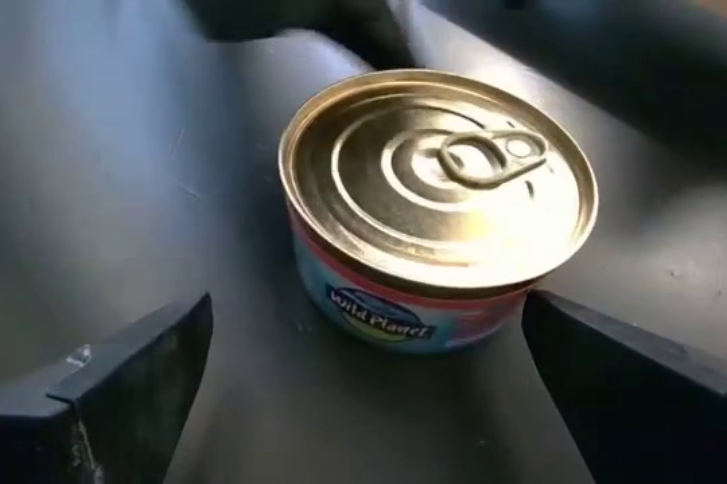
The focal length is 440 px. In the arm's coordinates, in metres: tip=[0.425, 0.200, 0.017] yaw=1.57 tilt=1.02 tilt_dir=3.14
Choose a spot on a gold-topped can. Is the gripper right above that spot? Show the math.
Gold-topped can: pixel (440, 202)
Going straight down, the gripper lands at: (380, 317)
Gap right in the picture ≈ 0.015 m
Gap up in the picture ≈ 0.022 m
Picture right, in the arm's axes = (cos(yaw), sin(yaw)) = (cos(1.57), sin(1.57)) = (0.001, 1.000)
Picture up, in the arm's axes = (-sin(yaw), cos(yaw)) = (-1.000, 0.001)
Move = gap right · picture right + gap up · picture up = 0.015 · (0.001, 1.000) + 0.022 · (-1.000, 0.001) = (-0.022, 0.015) m
Goal = tip + move = (0.425, 0.200) + (-0.022, 0.015) = (0.403, 0.215) m
Distance to move = √((-0.022)² + 0.015²) = 0.027 m
Lined up (within 0.02 m)? 0.027 ≥ 0.02, so no
